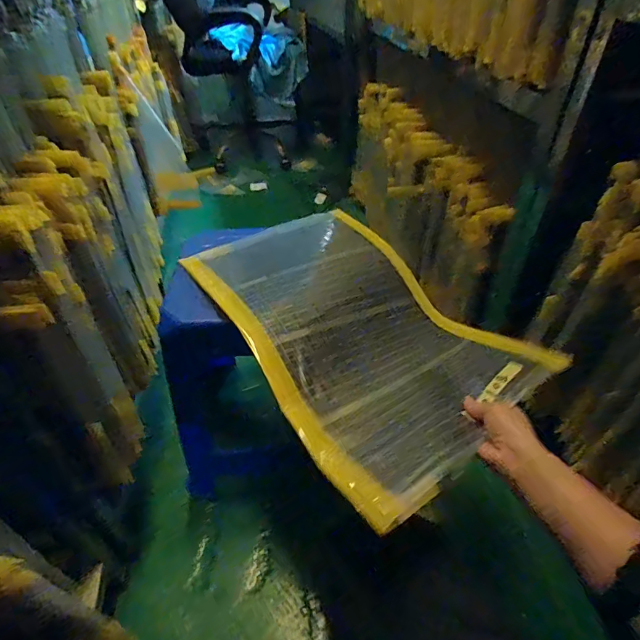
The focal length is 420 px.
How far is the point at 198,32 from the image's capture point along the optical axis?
1.941 m

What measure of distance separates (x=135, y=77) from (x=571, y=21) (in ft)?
3.808

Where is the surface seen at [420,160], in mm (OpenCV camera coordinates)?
(248, -393, 1031)

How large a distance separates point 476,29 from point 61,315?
2.660ft

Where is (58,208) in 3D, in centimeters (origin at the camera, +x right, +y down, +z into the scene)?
(-35.3, -15.1, 56.4)

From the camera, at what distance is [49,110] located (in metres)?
0.662

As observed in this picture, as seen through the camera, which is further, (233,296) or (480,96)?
(480,96)

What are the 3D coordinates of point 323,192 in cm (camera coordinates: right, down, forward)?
(1.5, -57.3, 188.3)

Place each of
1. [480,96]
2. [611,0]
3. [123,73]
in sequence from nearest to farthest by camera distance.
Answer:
[611,0] → [480,96] → [123,73]

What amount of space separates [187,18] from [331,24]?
2.195 feet

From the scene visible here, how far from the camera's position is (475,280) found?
2.996 ft

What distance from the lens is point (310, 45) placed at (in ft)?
7.296

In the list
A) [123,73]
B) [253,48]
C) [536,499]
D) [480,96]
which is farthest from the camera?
[253,48]

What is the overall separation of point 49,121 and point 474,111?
0.758m

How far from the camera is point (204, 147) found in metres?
2.382

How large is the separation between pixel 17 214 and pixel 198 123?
2.114 metres

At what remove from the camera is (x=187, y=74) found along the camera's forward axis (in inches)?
84.34

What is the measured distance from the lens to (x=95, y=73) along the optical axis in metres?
0.901

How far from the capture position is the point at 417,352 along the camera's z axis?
63.3 cm

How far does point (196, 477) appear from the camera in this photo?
2.726 ft

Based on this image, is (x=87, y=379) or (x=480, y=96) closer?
(x=87, y=379)

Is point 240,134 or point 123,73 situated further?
point 240,134

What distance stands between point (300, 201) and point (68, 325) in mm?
1527
